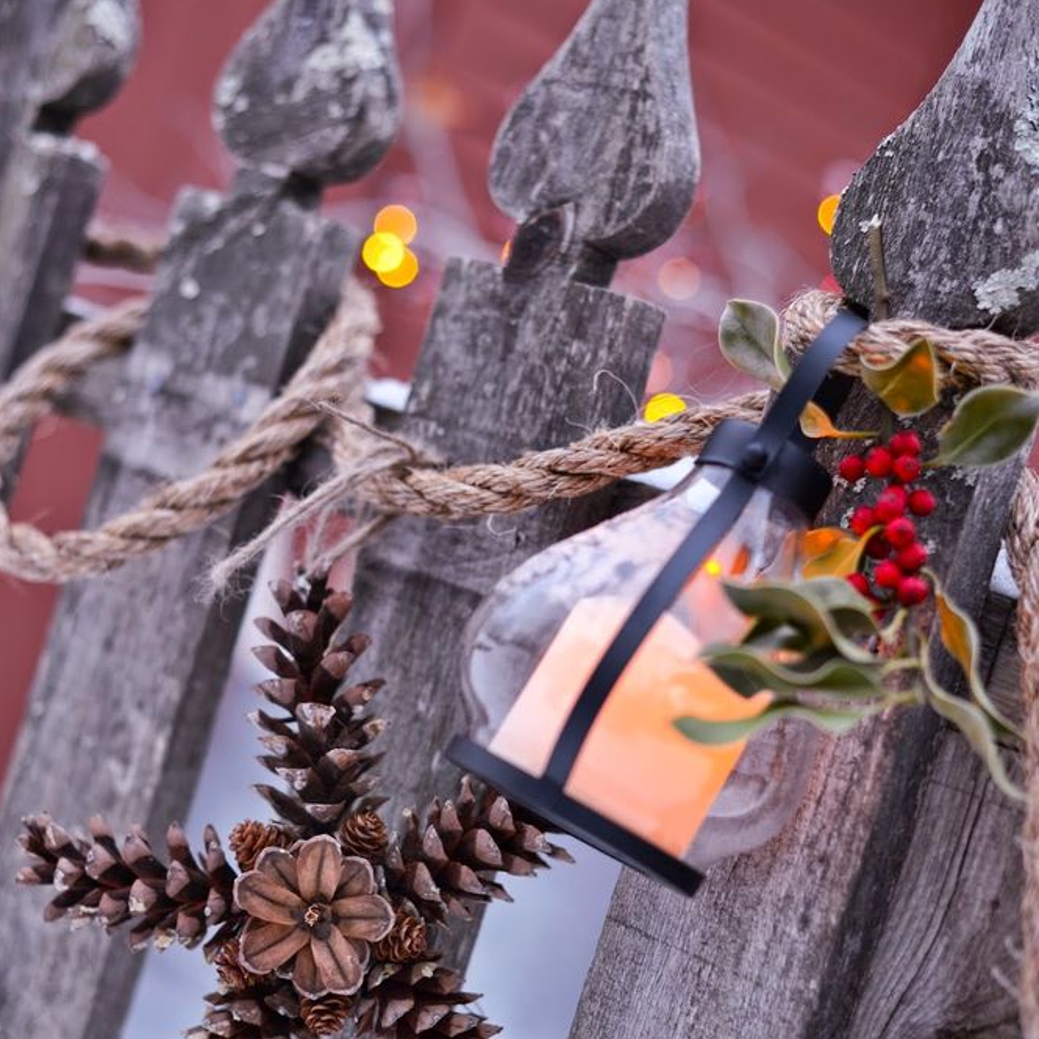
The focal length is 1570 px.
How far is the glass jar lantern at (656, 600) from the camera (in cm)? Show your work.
Edges: (849, 304), (641, 874)
Actual span: about 23.1 cm
Span in the image = sqrt((849 - 641)^2 + (874 - 304)^2) = 607 px
Depth = focal length * actual span / span in the image = 1570 * 23.1 / 607 = 59.7 cm
